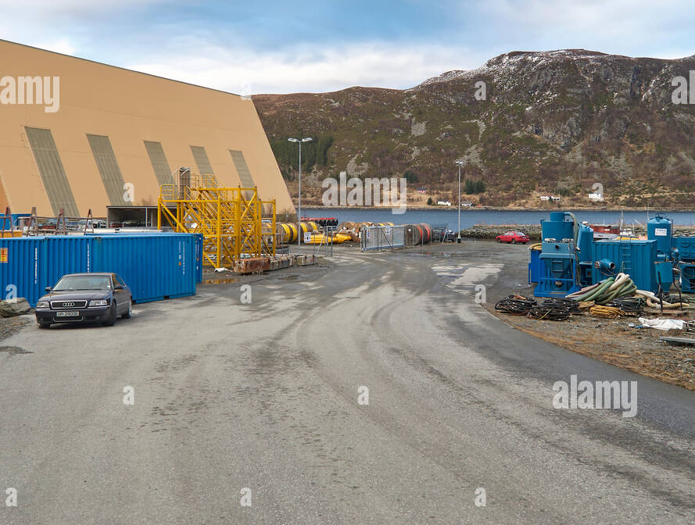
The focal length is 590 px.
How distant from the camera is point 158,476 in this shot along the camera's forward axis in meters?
6.63

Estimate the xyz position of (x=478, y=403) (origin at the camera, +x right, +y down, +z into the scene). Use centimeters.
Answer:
(208, 224, 950)

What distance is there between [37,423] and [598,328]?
1437cm

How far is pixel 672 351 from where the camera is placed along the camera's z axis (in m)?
13.7

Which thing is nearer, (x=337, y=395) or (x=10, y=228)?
(x=337, y=395)

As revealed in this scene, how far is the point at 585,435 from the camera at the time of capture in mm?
8011

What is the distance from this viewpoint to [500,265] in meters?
38.4

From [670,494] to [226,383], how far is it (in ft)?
23.4

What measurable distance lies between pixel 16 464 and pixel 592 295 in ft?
58.1

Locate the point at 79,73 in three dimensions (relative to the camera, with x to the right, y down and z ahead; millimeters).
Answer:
(-22522, -15900, 49605)

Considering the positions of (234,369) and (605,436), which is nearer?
(605,436)

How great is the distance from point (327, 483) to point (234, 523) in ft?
3.99

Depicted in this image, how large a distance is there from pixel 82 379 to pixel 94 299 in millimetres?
6123

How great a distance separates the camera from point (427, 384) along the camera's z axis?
10.7 metres

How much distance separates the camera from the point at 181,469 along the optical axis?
22.4 feet

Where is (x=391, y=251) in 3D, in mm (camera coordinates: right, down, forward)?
(3797, -1011, 50998)

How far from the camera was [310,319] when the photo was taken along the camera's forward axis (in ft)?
59.9

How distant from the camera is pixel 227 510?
5749mm

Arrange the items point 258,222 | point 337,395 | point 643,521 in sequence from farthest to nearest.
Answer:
point 258,222 → point 337,395 → point 643,521

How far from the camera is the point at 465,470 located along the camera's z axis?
6766mm

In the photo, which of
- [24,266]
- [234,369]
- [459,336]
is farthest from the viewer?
[24,266]

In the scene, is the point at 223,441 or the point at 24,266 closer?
the point at 223,441

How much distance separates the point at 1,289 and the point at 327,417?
1667 centimetres
